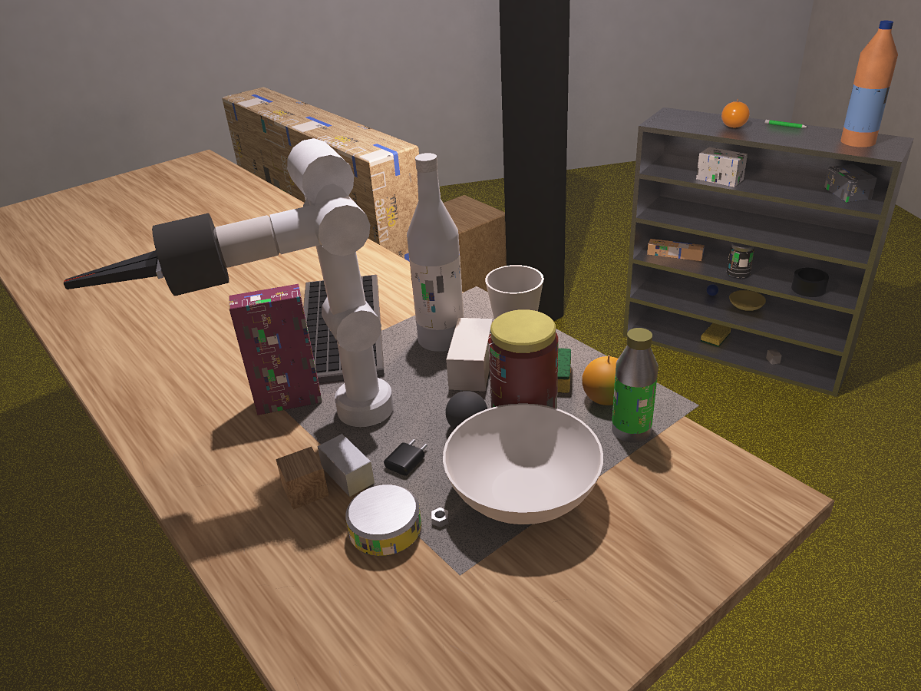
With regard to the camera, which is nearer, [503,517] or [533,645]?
[533,645]

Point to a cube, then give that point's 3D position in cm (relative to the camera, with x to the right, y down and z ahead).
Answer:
(302, 477), at (-18.8, 15.8, 90.4)

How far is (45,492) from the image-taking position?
2.23 m

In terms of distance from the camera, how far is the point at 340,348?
0.99 metres

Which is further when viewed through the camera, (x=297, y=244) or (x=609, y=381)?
(x=609, y=381)

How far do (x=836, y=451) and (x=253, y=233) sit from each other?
1934mm

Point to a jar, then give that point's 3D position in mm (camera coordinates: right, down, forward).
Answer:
(523, 359), at (78, 17, 932)

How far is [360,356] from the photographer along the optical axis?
0.99m

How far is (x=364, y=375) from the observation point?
1013mm

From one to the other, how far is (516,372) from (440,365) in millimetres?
232

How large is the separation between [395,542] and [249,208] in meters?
1.09

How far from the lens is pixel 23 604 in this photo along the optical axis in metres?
1.90

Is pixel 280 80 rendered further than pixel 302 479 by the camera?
Yes

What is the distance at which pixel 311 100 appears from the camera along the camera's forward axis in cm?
365.0

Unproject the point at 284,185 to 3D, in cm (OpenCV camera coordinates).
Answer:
(-51.9, -47.2, 223.1)

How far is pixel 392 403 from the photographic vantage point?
106.1 cm

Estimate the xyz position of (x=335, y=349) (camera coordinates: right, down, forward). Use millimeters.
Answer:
(-195, 7, 1176)

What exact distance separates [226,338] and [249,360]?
0.819ft

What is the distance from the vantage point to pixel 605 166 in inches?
161.90
